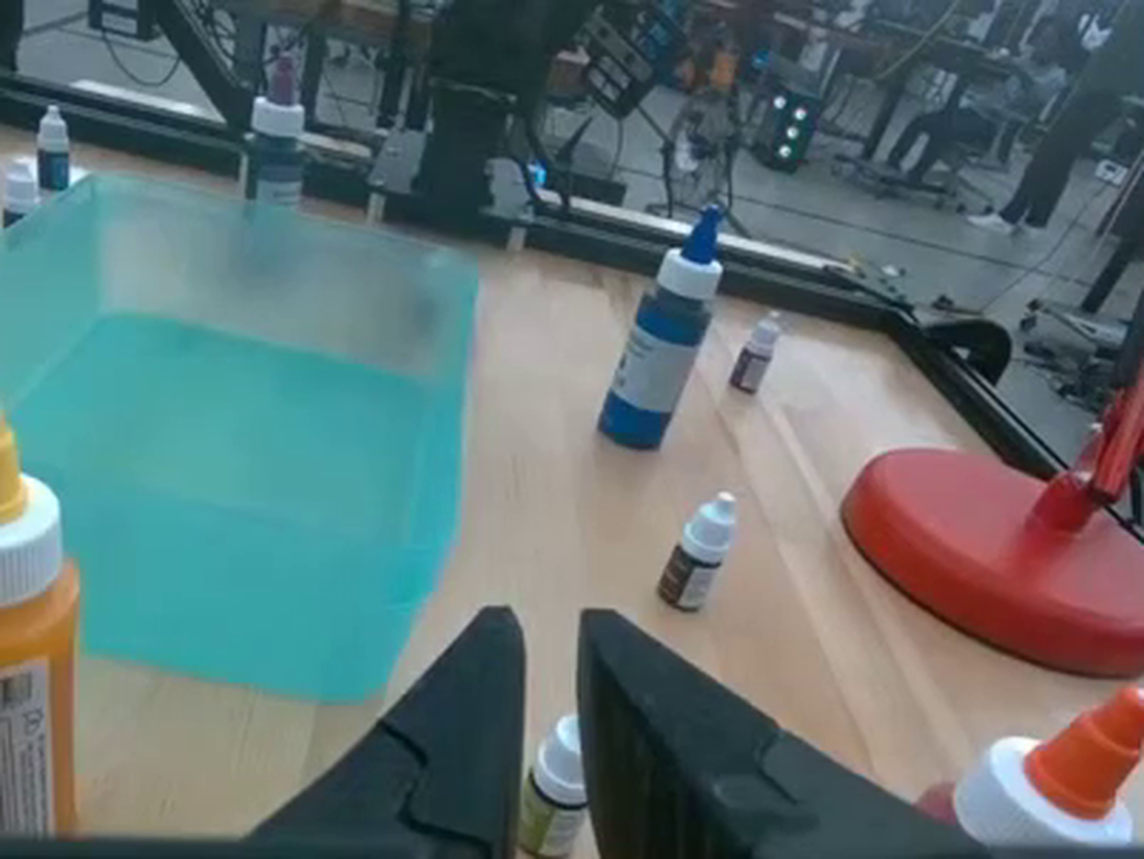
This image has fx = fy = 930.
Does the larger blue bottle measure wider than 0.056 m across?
no

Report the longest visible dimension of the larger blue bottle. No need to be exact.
0.12 m

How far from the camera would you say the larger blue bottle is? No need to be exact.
0.43 m

